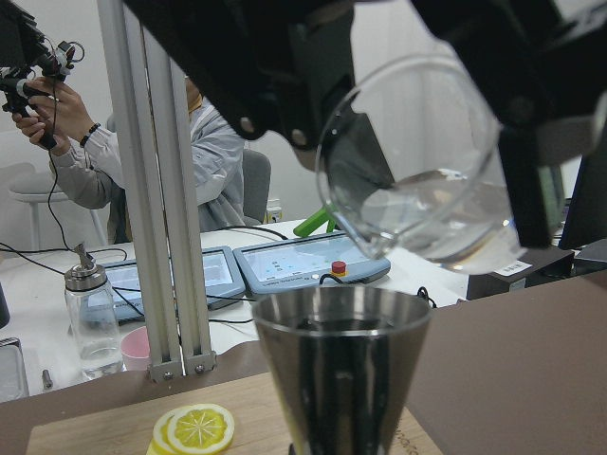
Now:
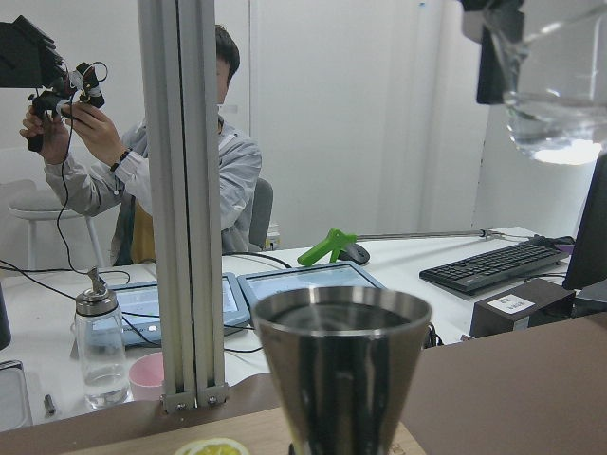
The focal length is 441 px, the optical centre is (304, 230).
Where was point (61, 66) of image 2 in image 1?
[43, 43]
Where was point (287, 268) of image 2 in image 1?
[284, 240]
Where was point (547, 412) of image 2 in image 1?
[536, 371]
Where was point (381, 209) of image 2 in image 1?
hidden
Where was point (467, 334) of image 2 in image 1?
[463, 298]
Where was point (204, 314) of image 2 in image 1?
[185, 283]
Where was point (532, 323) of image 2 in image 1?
[529, 284]
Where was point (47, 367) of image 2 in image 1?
[46, 343]
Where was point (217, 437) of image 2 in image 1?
[202, 403]
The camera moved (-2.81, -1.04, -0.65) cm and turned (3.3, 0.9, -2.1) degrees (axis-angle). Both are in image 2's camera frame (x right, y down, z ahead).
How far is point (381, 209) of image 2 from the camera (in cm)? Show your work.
In image 1: hidden, so can't triangulate
Estimated depth ≈ 282.7 cm
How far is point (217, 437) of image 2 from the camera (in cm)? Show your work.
In image 1: (202, 403)
Lens distortion: small
Without the rotation = (202, 403) rotated by (-3.3, -0.9, 2.1) degrees = (185, 430)
Parallax in x = 185 - 217 = -32 px
Pixels from centre = 185 - 304 = -119 px
Depth = (focal length * move right - pixels from centre * move ahead) / parallax = (441 * (-2.81) - (-119) * (-0.65)) / (-32) = (-1239.21 - 77.35) / (-32) = -1316.56 / (-32) = 41.1 cm
